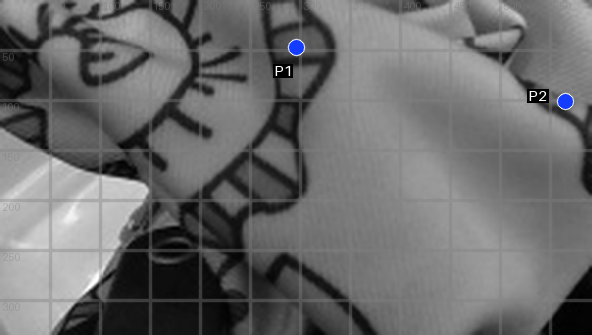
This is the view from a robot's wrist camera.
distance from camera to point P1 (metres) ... 0.060
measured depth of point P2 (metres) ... 0.061
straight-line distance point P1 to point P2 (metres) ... 0.027
